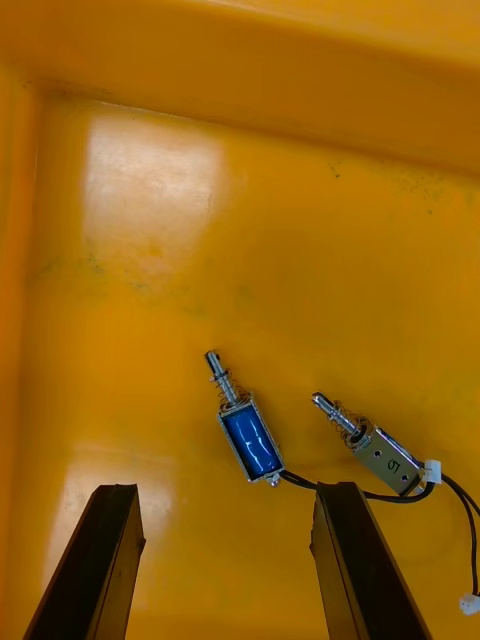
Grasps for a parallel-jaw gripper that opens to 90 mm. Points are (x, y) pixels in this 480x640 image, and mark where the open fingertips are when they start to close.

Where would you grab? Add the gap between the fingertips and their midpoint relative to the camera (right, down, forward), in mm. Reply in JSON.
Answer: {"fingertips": [[200, 432], [287, 395]], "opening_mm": 38, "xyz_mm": [5, 42, 159]}

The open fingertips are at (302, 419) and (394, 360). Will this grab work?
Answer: No

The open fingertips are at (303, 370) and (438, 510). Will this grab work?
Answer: Yes

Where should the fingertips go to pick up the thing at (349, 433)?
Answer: [[326, 463], [421, 415]]

